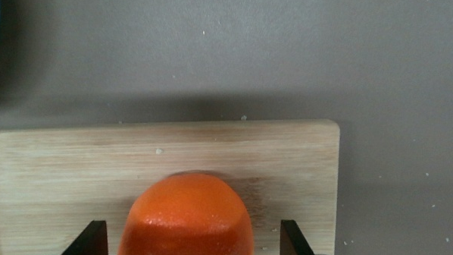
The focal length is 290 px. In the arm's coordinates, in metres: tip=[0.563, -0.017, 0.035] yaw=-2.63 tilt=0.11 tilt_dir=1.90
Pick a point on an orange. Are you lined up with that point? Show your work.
Orange: pixel (188, 243)
Spot straight below the gripper: (194, 226)
Offset right in the picture ≈ -0.001 m
Offset up in the picture ≈ 0.007 m, ignoring height (the point only appears below the landing spot because of the viewpoint)
Picture right, in the arm's axes = (cos(yaw), sin(yaw)) = (cos(-2.63), sin(-2.63)) = (-0.872, -0.490)
Picture up, in the arm's axes = (-sin(yaw), cos(yaw)) = (0.490, -0.872)
Move = offset right * picture right + offset up * picture up = -0.001 * (-0.872, -0.490) + 0.007 * (0.490, -0.872) = (0.004, -0.006) m
New position = tip + move = (0.563, -0.017) + (0.004, -0.006) = (0.567, -0.023) m
Length of the move = sqrt(0.004^2 + (-0.006)^2) = 0.007 m
Lined up (within 0.02 m)? 0.007 < 0.02, so yes
